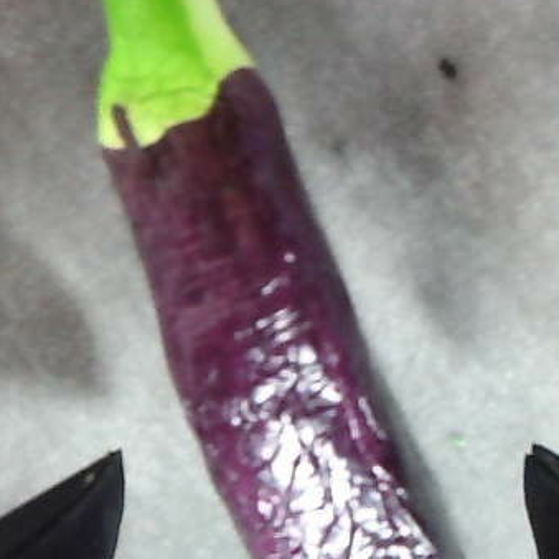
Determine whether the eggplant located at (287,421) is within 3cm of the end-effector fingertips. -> Yes
